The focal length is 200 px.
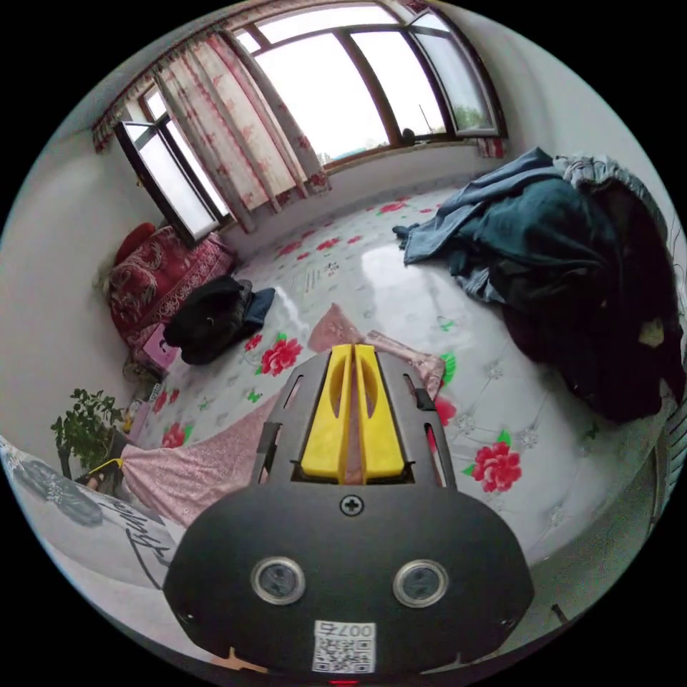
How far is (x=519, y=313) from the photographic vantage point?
316mm

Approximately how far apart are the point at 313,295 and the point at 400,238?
47.2cm

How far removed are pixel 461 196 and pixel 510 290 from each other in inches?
15.53

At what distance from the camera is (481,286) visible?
16.17 inches

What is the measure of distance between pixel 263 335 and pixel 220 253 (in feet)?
4.33

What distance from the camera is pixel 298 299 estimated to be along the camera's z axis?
774 mm

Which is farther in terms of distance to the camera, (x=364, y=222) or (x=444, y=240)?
(x=364, y=222)

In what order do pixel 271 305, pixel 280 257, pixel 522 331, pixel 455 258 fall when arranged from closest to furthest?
pixel 522 331 → pixel 455 258 → pixel 271 305 → pixel 280 257

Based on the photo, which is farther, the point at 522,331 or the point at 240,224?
the point at 240,224

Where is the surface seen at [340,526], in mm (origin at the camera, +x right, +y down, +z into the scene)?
(-1, 45, 40)

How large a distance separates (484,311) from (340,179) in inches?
61.29

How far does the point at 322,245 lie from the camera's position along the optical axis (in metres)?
1.08

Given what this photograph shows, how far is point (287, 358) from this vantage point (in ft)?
1.89

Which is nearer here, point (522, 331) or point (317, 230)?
point (522, 331)

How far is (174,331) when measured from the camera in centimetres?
66.3

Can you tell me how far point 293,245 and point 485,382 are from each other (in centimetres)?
146.6

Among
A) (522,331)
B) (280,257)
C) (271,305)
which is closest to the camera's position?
(522,331)

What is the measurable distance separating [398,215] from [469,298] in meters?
0.89

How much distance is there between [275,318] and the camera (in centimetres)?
74.8

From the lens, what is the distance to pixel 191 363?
76.7 centimetres

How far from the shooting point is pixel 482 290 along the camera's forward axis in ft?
1.36

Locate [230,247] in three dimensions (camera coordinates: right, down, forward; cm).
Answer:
(-103.2, -94.4, 151.7)

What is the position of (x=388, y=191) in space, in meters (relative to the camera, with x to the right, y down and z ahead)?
(0.376, -1.330, 1.331)
